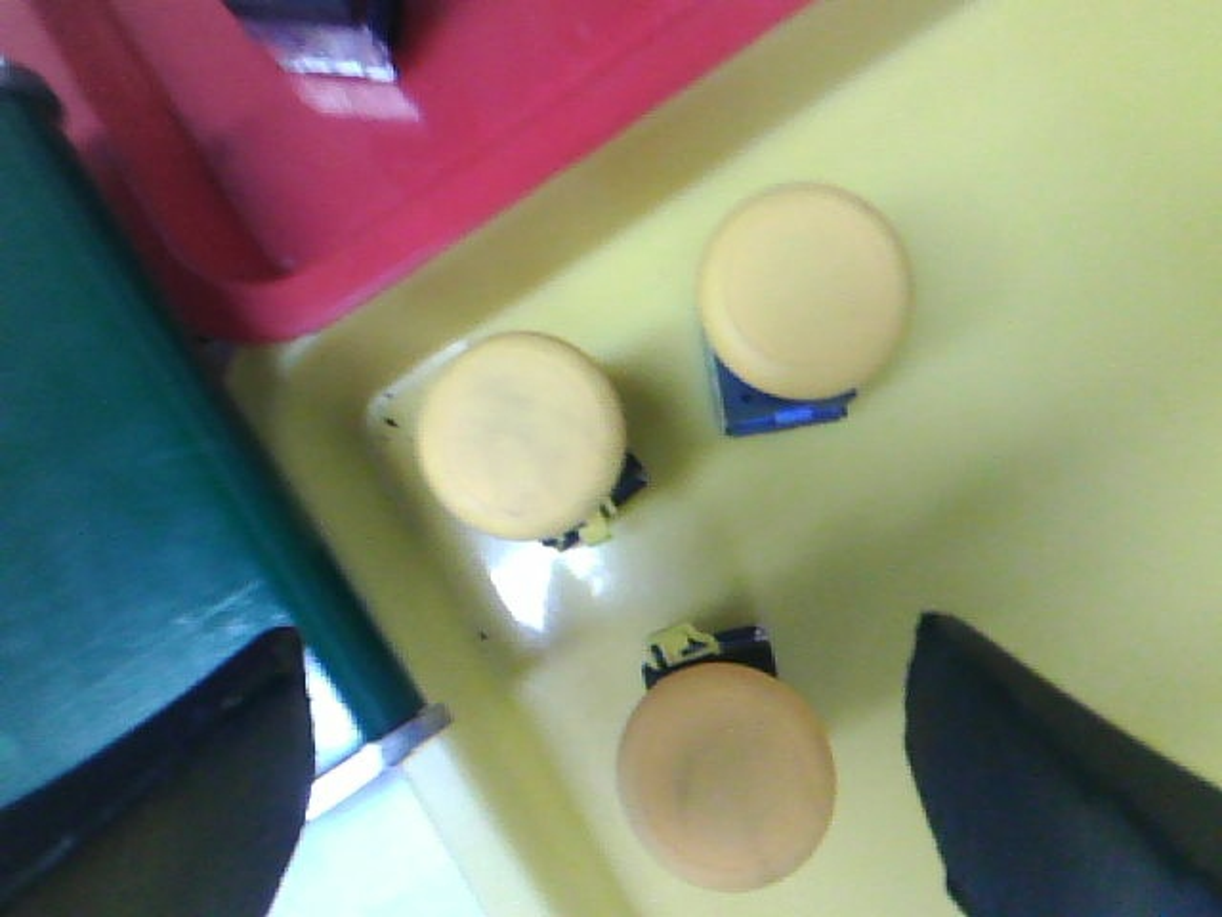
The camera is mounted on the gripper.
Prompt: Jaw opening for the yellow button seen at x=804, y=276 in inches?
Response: 1.4 inches.

